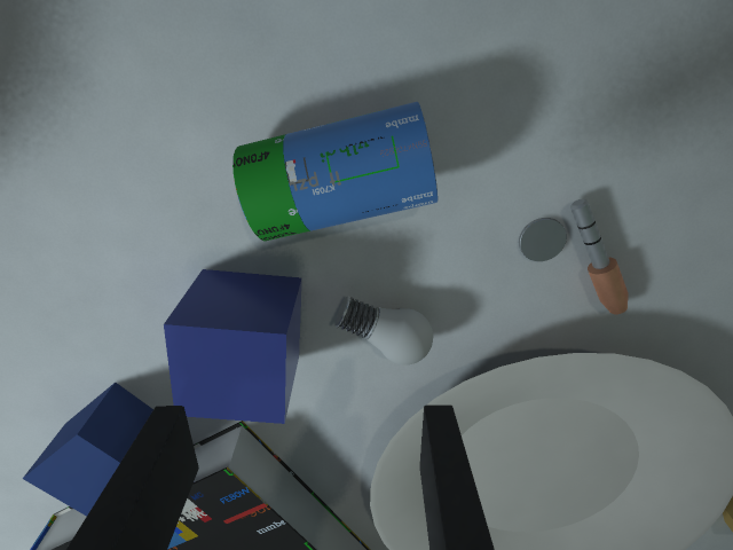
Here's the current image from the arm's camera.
farthest of the battery located at (336, 173) and the coin located at (542, 240): The coin
the plate located at (574, 456) camera range: 23.5 centimetres
the block located at (235, 346) depth value: 15.9 centimetres
lens-to-plug located at (600, 262) distance: 18.0 centimetres
depth of the bulb located at (388, 330): 18.2 centimetres
farther object (pixel (54, 508) | pixel (306, 254)): Pixel (54, 508)
sensor-to-pixel (139, 211) distance: 18.0 centimetres
